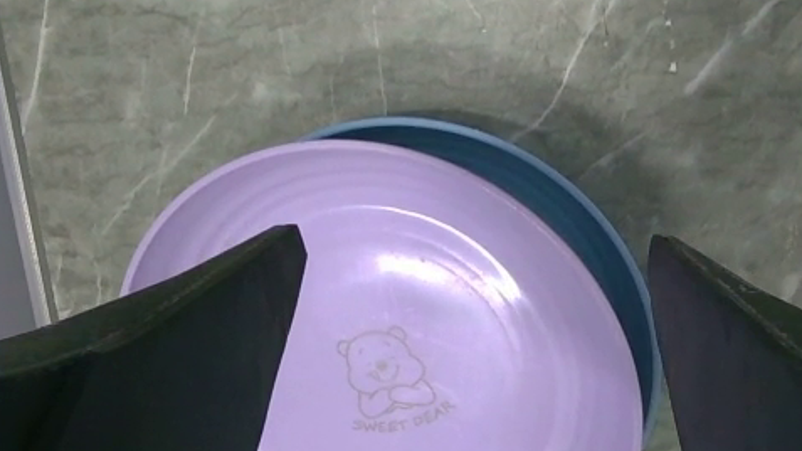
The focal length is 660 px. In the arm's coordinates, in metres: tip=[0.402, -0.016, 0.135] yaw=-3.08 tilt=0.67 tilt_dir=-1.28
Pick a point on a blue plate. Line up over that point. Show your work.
Blue plate: pixel (599, 248)
Going straight down, the gripper lands at: (532, 159)
Error right in the picture ≈ 0.025 m
Error up in the picture ≈ -0.033 m
Picture right, in the arm's axes = (cos(yaw), sin(yaw)) = (cos(-3.08), sin(-3.08)) = (-0.998, -0.062)
Picture up, in the arm's axes = (-sin(yaw), cos(yaw)) = (0.062, -0.998)
Move = error right · picture right + error up · picture up = 0.025 · (-0.998, -0.062) + (-0.033) · (0.062, -0.998) = (-0.027, 0.031) m
Goal = tip + move = (0.402, -0.016) + (-0.027, 0.031) = (0.375, 0.015) m
Length of the move = √((-0.027)² + 0.031²) = 0.041 m
Lined up before moving (within 0.02 m)? 0.041 ≥ 0.02, so no
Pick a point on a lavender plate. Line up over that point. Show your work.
Lavender plate: pixel (419, 382)
Going straight down, the gripper lands at: (532, 159)
Error right in the picture ≈ -0.042 m
Error up in the picture ≈ -0.090 m
Picture right, in the arm's axes = (cos(yaw), sin(yaw)) = (cos(-3.08), sin(-3.08)) = (-0.998, -0.062)
Picture up, in the arm's axes = (-sin(yaw), cos(yaw)) = (0.062, -0.998)
Move = error right · picture right + error up · picture up = -0.042 · (-0.998, -0.062) + (-0.090) · (0.062, -0.998) = (0.036, 0.092) m
Goal = tip + move = (0.402, -0.016) + (0.036, 0.092) = (0.438, 0.076) m
Length of the move = √(0.036² + 0.092²) = 0.099 m
Lined up before moving (within 0.02 m)? 0.099 ≥ 0.02, so no
